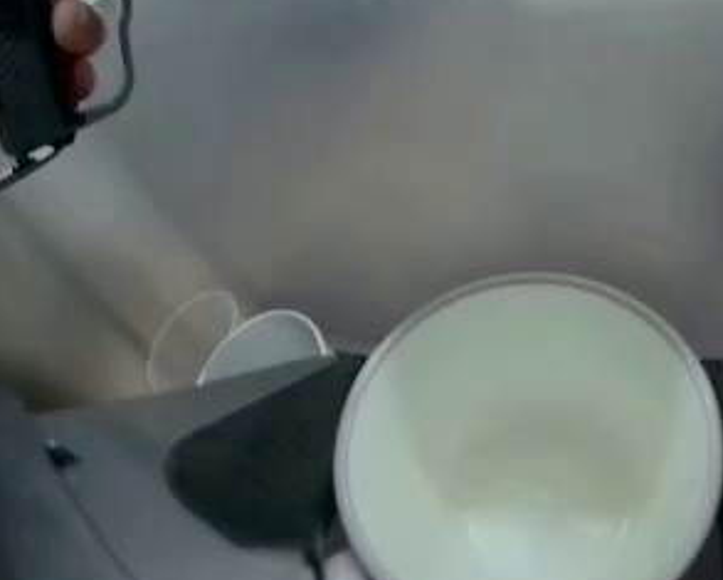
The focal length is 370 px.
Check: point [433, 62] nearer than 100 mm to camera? no
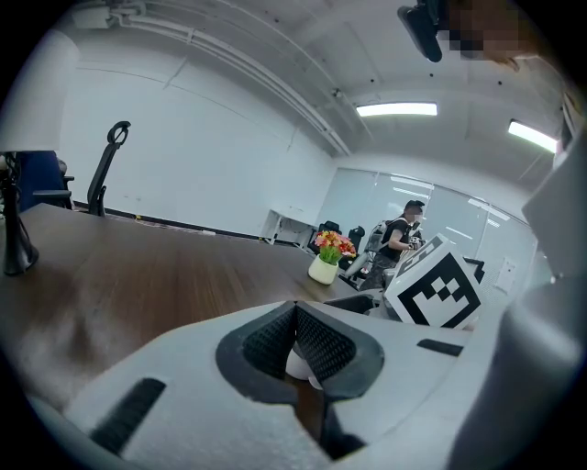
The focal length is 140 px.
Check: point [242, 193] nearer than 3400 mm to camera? yes
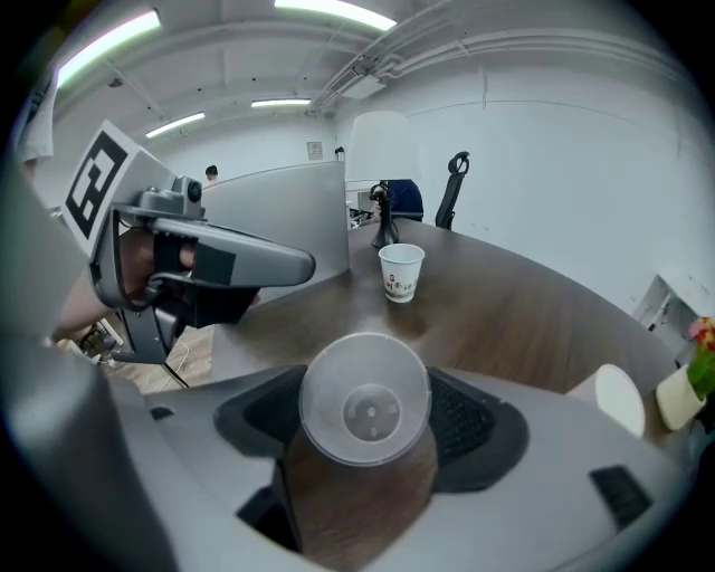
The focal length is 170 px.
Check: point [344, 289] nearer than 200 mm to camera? no
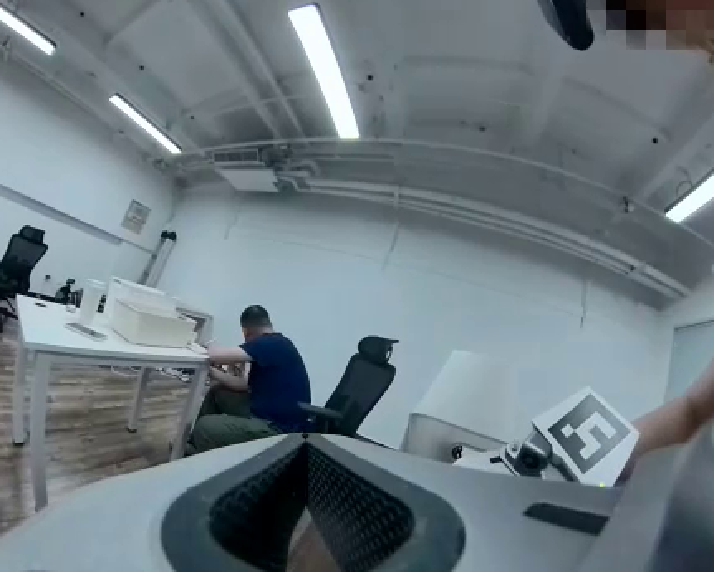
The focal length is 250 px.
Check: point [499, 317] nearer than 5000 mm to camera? yes
